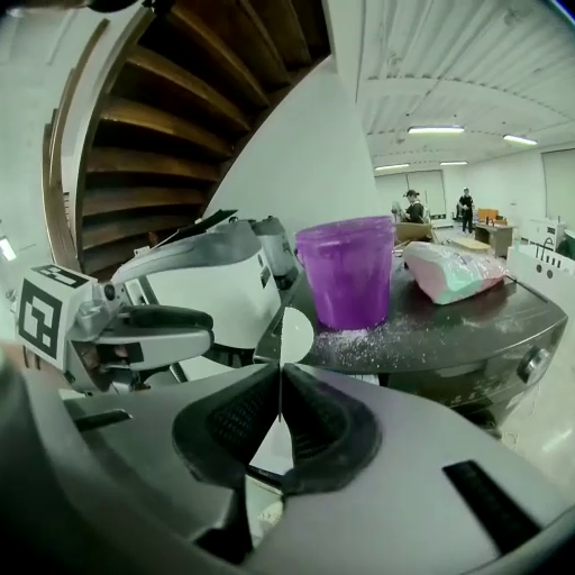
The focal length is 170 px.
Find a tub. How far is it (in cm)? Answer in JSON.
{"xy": [347, 274], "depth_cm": 23.1}
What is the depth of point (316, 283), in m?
0.28
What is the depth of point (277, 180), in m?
1.44
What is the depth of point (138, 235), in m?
1.22
